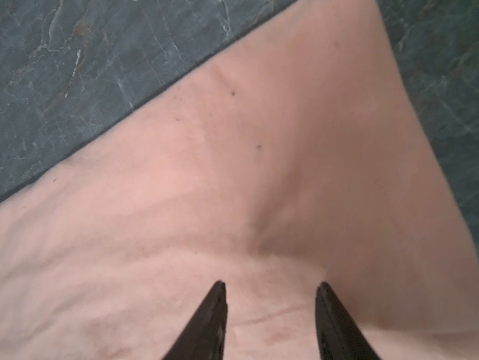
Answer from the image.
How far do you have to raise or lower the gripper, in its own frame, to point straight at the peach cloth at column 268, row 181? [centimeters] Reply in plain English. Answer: For the arm to point straight at the peach cloth at column 268, row 181, its up/down shift in the gripper's frame is 2.9 centimeters up.
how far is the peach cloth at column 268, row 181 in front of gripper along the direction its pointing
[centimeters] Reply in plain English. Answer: The fingertips would draw even with the peach cloth at column 268, row 181 after a forward move of 3.4 centimeters.
